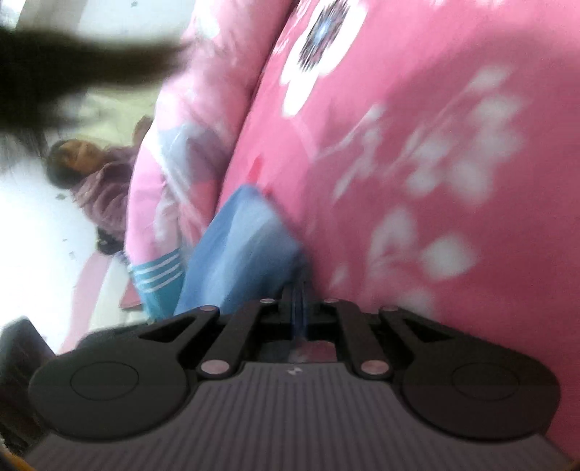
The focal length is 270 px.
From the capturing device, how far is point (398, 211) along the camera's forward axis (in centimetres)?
12.9

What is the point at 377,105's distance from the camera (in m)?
0.17

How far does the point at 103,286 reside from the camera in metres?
1.18

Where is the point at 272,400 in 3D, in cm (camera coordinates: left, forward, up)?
(0.5, 4.6, -3.4)

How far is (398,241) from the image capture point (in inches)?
4.87

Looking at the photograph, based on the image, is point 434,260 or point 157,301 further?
point 157,301

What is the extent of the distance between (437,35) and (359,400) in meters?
0.19

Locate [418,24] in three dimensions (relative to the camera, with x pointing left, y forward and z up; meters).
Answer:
(-0.089, 0.143, 0.148)

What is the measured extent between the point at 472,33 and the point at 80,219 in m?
2.06

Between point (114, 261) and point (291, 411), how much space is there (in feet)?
5.45

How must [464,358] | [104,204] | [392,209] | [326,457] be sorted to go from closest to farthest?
[326,457] < [464,358] < [392,209] < [104,204]

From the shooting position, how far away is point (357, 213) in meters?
0.16

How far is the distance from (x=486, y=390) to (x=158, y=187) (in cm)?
66.9

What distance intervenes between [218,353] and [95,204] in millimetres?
1006

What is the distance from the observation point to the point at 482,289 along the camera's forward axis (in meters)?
0.08

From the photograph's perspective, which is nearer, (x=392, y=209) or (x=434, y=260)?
(x=434, y=260)

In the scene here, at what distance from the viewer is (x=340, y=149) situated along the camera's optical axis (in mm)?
198

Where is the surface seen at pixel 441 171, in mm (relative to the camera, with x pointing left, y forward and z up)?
(-65, 109, 25)

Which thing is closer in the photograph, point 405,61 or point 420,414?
point 420,414

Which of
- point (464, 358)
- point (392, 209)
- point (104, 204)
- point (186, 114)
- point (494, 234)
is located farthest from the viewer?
point (104, 204)

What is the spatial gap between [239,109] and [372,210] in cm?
50.9

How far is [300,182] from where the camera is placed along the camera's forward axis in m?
0.25

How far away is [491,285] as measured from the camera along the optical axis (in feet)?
0.25
